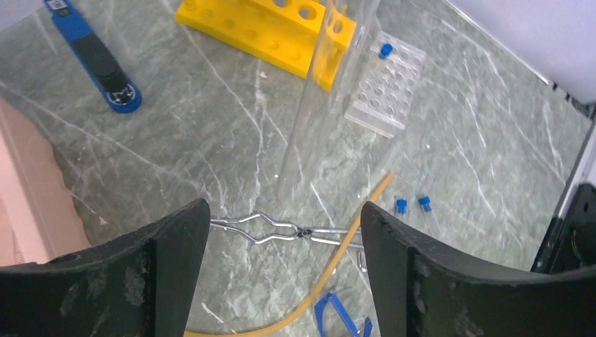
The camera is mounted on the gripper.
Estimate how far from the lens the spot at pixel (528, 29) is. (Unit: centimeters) 52.7
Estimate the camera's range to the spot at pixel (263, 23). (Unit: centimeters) 40.6
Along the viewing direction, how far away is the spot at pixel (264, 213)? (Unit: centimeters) 35.8
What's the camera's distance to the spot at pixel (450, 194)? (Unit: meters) 0.417
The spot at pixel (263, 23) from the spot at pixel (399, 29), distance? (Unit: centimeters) 22.4
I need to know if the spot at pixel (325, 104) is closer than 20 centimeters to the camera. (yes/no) No.
